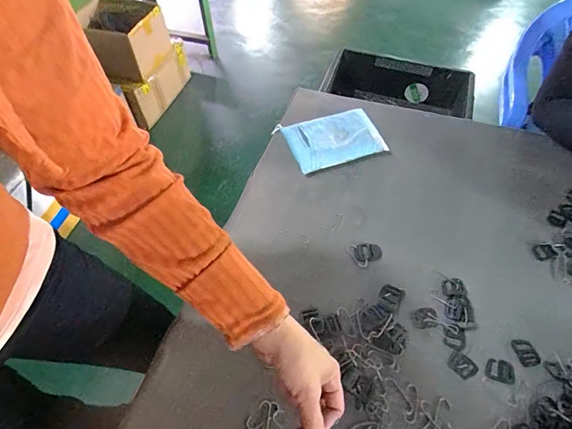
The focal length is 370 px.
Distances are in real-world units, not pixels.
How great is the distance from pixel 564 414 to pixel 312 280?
33.3 cm

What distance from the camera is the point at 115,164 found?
0.947ft

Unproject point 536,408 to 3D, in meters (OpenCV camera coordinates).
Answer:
(0.294, 0.228, 0.441)

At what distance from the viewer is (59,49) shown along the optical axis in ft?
0.70

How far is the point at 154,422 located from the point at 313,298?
0.25m

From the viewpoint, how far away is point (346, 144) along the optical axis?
2.232 feet

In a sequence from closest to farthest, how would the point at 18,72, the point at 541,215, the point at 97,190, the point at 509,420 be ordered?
the point at 18,72
the point at 97,190
the point at 509,420
the point at 541,215

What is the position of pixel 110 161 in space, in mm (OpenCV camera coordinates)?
(-134, -40, 283)

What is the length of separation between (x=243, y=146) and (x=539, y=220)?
1.21 m

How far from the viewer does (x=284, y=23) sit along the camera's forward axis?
2491 mm

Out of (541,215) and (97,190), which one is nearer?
(97,190)

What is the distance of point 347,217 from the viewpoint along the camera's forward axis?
61.9cm

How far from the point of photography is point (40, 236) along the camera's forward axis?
1.425 feet

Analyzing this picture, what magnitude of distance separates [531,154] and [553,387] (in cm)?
40.8

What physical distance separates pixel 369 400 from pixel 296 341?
17.7 cm

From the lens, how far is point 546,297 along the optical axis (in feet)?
1.74

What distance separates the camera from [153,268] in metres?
0.33

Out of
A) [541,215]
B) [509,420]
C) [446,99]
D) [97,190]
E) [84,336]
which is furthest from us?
[446,99]

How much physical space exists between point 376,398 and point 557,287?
32.1cm

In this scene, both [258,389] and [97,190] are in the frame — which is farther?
[258,389]

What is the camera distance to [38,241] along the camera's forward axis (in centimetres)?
43.0

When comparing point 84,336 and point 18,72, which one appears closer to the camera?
point 18,72

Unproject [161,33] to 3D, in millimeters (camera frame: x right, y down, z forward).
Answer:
(-551, -799, 1637)
